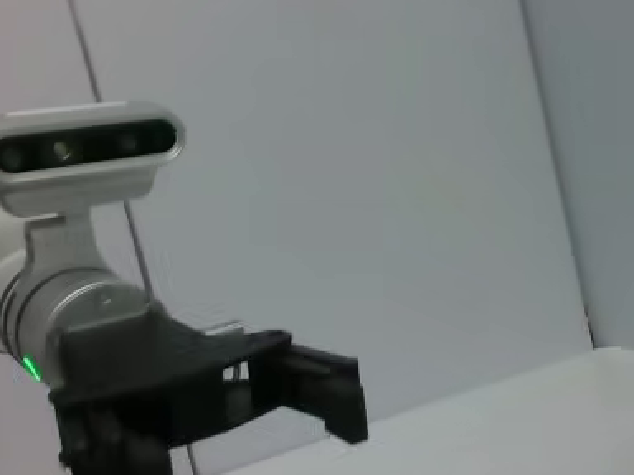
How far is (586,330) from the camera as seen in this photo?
0.96 metres

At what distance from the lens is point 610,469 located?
0.64 meters

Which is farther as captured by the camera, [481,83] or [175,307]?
[481,83]

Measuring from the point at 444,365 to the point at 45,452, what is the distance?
344 millimetres

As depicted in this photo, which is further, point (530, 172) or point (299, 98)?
point (530, 172)

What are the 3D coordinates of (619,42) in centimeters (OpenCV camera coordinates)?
(25.4, -16.4, 82.2)

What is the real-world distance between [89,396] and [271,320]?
45.5 cm

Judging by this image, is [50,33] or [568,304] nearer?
[50,33]

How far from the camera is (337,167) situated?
2.834ft

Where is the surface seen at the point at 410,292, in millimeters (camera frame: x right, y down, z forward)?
(83, 50, 888)

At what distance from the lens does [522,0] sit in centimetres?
92.8

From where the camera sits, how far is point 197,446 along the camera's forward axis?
0.84 m

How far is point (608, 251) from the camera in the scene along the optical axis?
0.91 meters

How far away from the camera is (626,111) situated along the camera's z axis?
0.84 m

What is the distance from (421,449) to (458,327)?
16.7 centimetres

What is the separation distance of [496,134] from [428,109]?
73 millimetres

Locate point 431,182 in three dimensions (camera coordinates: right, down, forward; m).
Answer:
(0.103, -0.050, 0.896)

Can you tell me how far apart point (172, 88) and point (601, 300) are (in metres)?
0.44

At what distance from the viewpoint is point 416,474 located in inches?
28.17

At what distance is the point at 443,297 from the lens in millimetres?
900

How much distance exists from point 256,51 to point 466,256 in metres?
0.26
